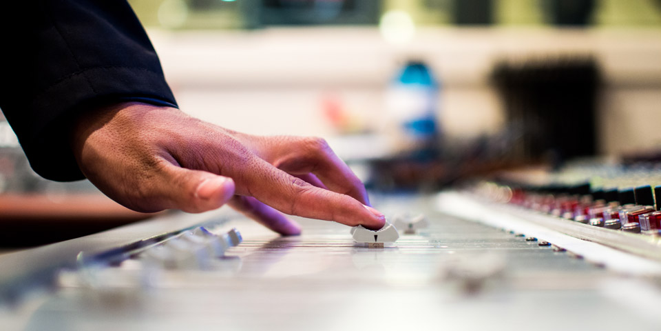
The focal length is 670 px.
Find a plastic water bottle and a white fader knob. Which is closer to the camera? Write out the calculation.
Plastic water bottle: at (413, 109), depth ~ 142.3 cm
White fader knob: at (375, 235), depth ~ 32.8 cm
Depths: 32.8 < 142.3
Closer: white fader knob
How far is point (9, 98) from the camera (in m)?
0.360
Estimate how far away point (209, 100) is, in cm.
167.7
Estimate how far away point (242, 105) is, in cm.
168.5
